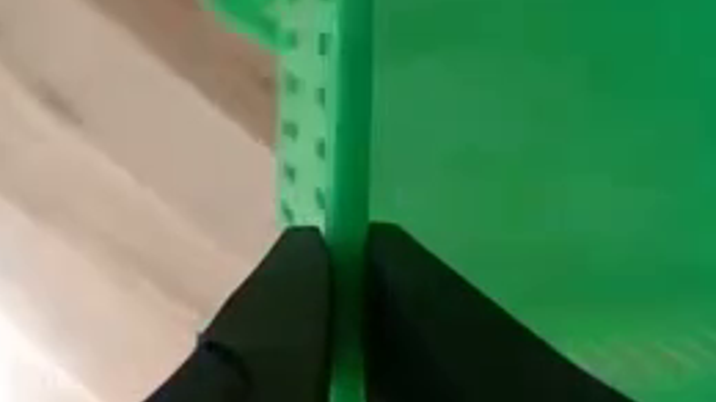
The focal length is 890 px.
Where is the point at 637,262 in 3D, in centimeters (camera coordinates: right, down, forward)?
(6.7, 1.4, 22.8)

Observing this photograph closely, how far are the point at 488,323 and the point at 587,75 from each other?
0.458 ft

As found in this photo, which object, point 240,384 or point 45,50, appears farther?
point 45,50

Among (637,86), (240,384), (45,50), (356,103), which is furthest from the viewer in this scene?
(45,50)

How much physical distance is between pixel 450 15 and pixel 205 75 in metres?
0.140

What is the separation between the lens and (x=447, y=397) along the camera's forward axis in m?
0.068

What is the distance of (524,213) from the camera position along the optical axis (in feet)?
0.697

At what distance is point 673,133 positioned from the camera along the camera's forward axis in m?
0.221

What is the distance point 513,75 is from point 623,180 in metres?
0.041

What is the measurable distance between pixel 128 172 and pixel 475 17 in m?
0.178

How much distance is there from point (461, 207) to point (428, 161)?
14mm

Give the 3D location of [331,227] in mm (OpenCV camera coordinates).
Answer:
(-3, 3, 101)

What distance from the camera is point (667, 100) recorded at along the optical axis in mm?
218

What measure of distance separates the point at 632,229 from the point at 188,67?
162 millimetres

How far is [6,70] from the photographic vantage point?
0.324 metres

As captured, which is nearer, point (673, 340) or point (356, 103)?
point (356, 103)

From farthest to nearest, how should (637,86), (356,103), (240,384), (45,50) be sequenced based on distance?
(45,50) → (637,86) → (356,103) → (240,384)

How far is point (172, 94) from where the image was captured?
316 millimetres

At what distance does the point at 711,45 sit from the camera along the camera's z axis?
218 millimetres

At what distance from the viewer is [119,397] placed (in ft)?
1.199

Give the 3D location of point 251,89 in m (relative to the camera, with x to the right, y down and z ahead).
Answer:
(-0.038, -0.039, 0.308)

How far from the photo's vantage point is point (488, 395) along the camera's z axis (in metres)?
0.067
